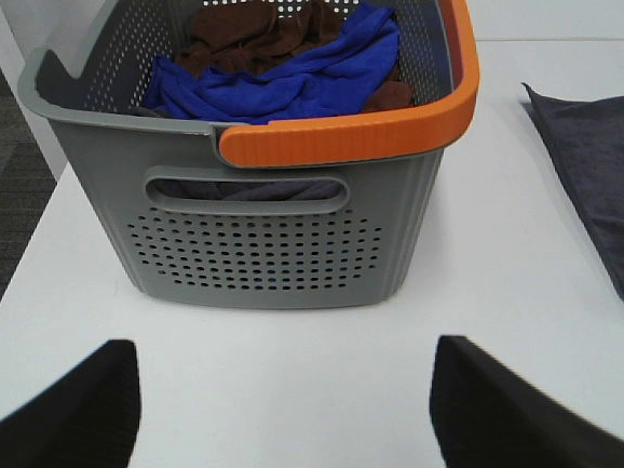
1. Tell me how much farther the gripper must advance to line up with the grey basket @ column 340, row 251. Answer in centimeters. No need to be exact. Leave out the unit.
23
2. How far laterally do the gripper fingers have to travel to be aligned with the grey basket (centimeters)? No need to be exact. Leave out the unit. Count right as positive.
4
